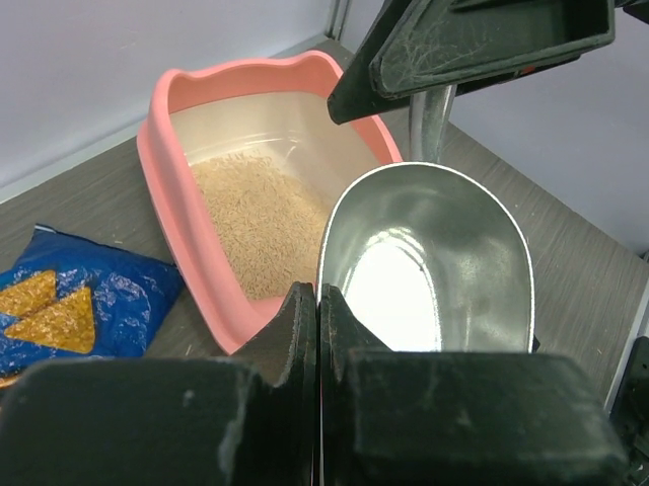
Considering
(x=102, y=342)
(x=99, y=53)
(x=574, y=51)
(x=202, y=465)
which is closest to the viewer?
(x=202, y=465)

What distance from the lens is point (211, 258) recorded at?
0.361m

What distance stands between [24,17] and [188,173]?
0.243 meters

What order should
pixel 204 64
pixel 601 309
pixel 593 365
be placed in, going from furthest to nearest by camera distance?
pixel 204 64 → pixel 601 309 → pixel 593 365

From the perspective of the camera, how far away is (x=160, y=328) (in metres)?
0.431

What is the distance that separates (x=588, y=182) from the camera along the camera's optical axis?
668 mm

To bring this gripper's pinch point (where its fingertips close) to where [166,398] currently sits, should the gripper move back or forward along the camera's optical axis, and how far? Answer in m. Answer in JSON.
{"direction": "back", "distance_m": 0.117}

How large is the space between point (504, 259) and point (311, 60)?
0.411 metres

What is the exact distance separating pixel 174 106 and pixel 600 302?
25.47 inches

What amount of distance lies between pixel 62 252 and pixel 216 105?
255 millimetres

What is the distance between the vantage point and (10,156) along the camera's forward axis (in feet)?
1.589

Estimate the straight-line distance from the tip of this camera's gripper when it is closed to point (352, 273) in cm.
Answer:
2.4

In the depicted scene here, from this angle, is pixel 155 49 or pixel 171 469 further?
pixel 155 49

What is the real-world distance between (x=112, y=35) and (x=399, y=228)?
493 mm

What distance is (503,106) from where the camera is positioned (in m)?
0.689

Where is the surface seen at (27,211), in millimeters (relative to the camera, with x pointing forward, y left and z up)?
(468, 354, 41)

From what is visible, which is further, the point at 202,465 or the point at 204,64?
the point at 204,64

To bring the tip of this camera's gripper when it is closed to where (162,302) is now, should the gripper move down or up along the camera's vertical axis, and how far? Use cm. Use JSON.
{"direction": "down", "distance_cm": 4.3}

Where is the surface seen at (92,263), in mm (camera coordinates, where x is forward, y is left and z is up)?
(401, 236, -19)

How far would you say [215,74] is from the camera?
0.452 metres

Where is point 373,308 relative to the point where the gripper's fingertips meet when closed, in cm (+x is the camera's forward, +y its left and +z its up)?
(1.9, -2.4, -0.8)

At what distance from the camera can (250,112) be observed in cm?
55.3

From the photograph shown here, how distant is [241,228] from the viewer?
0.511 metres

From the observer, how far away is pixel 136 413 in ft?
0.103

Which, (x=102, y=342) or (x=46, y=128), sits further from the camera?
(x=46, y=128)

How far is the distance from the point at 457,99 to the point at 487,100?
2.13 inches

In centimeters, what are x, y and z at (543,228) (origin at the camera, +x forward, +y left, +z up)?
(63.8, -35.1, 2.7)
